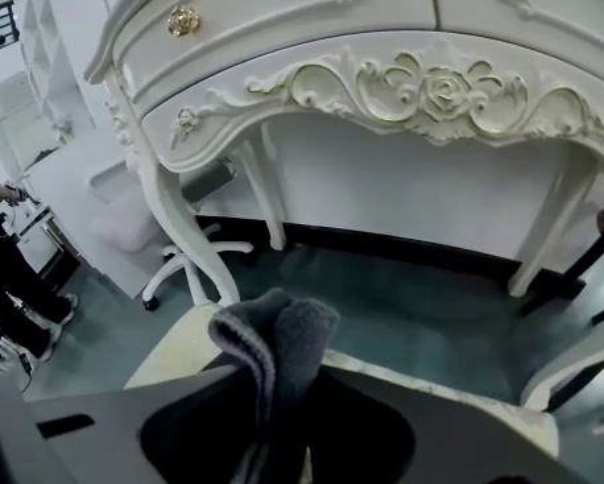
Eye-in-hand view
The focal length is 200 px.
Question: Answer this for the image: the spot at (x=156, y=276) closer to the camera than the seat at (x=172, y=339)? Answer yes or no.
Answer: No.

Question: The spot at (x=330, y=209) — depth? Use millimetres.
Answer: About 743 mm.

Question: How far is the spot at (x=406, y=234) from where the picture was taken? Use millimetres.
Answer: About 675 mm.

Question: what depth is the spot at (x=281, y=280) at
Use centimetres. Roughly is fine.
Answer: About 77 cm.

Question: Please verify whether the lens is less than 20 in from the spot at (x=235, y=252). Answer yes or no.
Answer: No.

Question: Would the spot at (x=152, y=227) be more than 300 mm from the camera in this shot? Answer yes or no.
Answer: Yes.

